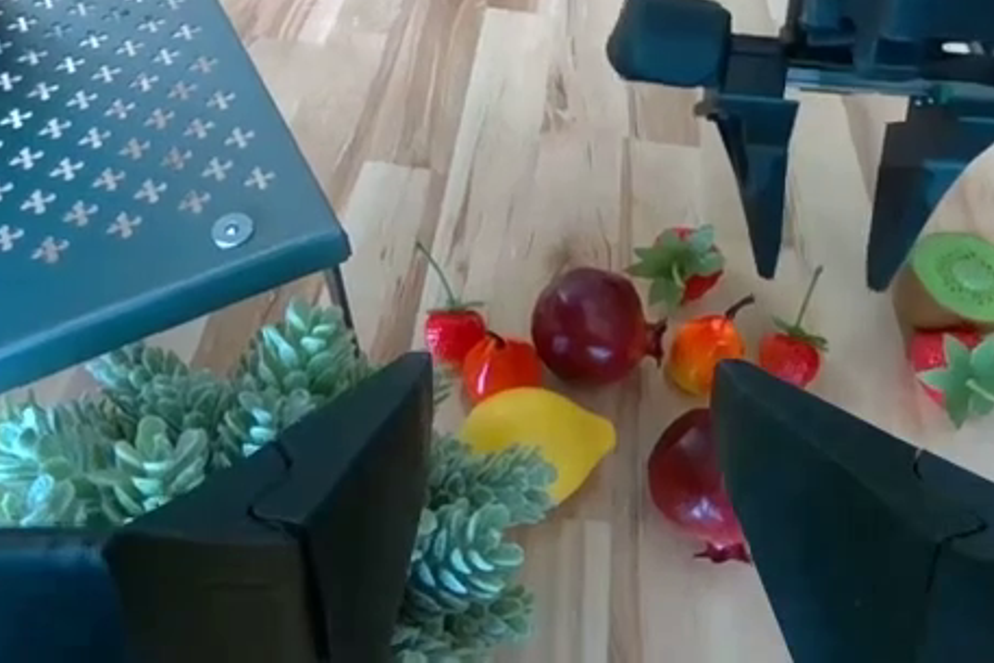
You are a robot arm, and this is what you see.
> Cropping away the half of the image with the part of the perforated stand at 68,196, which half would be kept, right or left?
right
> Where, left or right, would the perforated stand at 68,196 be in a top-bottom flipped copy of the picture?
left
